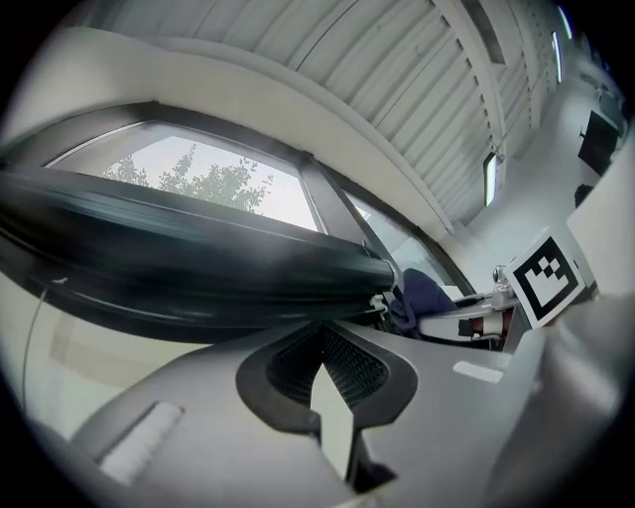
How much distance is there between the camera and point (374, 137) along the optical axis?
774 millimetres

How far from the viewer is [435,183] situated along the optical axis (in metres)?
1.23

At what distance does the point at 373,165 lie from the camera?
2.989 feet

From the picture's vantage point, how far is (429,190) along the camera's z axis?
4.094ft

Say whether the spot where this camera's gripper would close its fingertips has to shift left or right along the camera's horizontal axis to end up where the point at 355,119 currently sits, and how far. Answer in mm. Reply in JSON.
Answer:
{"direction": "right", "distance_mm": 189}

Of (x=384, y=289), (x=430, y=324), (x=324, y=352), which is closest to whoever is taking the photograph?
(x=324, y=352)

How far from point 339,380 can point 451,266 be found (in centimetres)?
211.9

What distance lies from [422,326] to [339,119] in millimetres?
949

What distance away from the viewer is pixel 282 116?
0.57 metres

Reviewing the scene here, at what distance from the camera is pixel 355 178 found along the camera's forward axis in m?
0.95

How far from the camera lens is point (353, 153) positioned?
817mm

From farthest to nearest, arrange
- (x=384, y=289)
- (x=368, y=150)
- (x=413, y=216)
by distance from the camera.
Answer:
(x=413, y=216)
(x=368, y=150)
(x=384, y=289)

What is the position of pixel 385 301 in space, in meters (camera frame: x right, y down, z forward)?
(0.091, 0.070, 0.195)

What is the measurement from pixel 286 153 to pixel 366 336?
86.7 centimetres

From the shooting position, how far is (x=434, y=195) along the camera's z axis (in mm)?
1362

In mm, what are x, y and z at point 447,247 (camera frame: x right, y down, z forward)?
(1979, -57, 1922)

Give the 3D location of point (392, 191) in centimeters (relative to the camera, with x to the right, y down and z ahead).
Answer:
(59.2, -49.1, 112.4)

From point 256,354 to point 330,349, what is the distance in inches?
2.07

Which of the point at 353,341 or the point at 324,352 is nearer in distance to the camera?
the point at 353,341

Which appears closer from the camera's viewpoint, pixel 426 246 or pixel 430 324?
pixel 430 324

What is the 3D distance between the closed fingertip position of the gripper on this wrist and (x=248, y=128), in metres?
0.88

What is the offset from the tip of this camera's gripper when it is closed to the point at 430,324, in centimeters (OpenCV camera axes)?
(12.2, 3.4, 3.4)

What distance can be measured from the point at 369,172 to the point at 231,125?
0.87 m

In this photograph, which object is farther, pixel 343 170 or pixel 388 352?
pixel 343 170

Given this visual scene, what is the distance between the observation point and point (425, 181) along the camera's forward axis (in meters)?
1.18

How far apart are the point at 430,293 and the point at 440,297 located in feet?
0.05

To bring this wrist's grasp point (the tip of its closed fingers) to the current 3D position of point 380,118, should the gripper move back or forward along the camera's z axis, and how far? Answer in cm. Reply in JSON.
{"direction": "forward", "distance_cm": 62.5}
